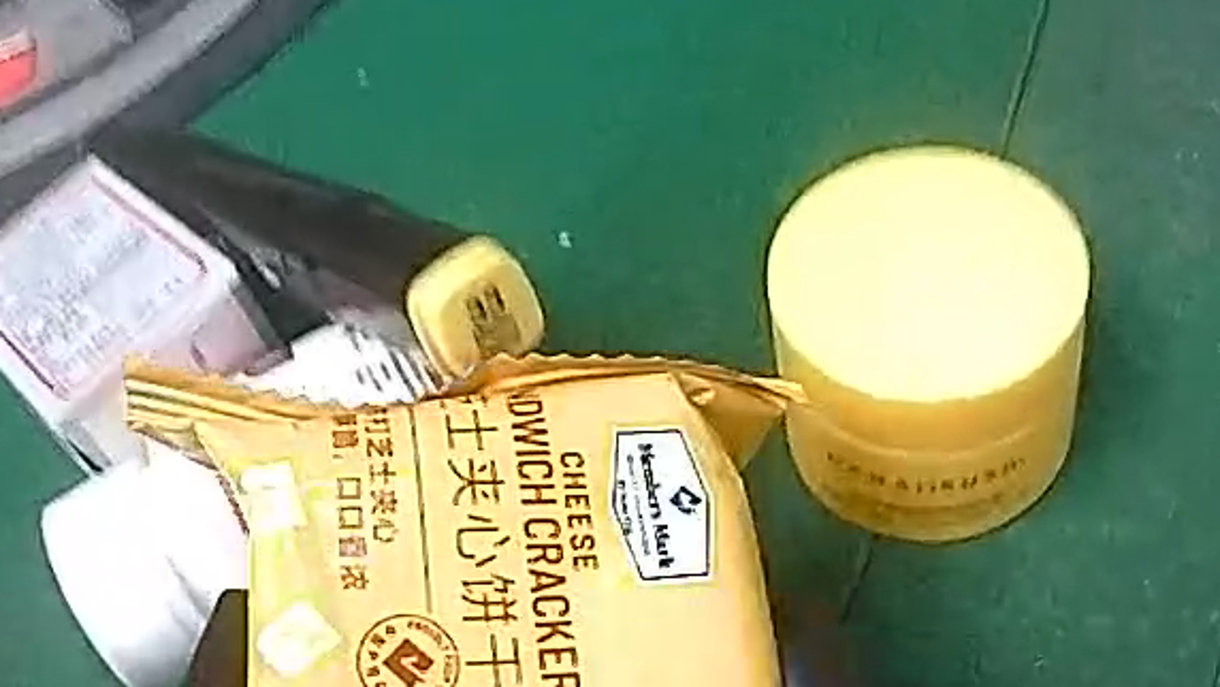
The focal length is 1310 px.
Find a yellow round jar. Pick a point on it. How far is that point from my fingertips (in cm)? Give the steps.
Where the fingertips would meet: pixel (519, 642), depth ≈ 12.9 cm
Yellow round jar: pixel (928, 342), depth ≈ 14.2 cm
Ahead = object depth − fingertip depth = 14.2 − 12.9 = 1.3 cm
Right of the fingertips ≈ 4.6 cm
Down from the fingertips ≈ -3.0 cm
Straight-line distance = √(ahead² + right² + down²) = √(1.3² + 4.6² + (-3.0)²) = 5.6 cm
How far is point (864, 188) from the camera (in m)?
0.157
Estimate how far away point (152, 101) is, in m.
0.268
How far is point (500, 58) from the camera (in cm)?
24.9
